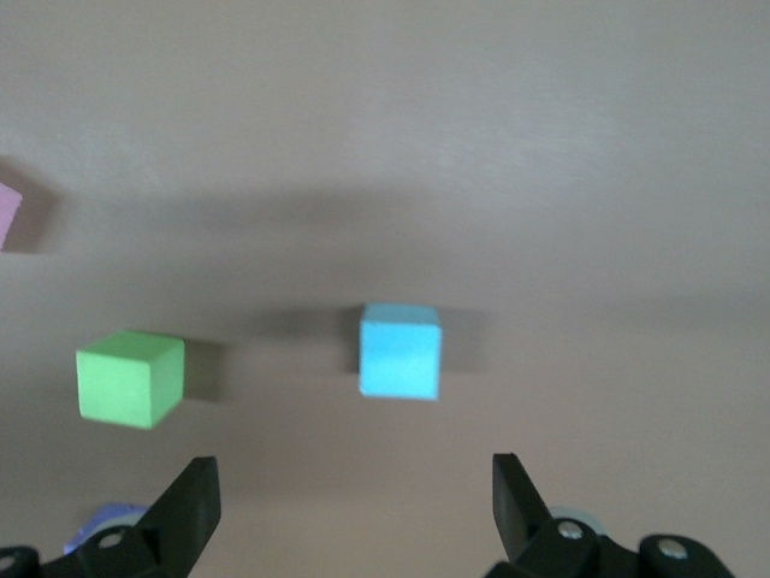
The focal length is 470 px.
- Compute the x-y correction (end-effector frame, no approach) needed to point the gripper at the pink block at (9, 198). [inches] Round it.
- 12 in left, 4 in up.
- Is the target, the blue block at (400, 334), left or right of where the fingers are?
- Right.
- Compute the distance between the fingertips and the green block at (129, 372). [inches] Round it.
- 11 in.
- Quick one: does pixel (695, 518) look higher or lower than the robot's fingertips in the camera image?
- Lower.
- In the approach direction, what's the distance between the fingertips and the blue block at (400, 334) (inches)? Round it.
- 7 in.
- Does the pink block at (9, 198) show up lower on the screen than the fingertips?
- No.
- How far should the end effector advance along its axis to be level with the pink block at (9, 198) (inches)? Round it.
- 10 in.
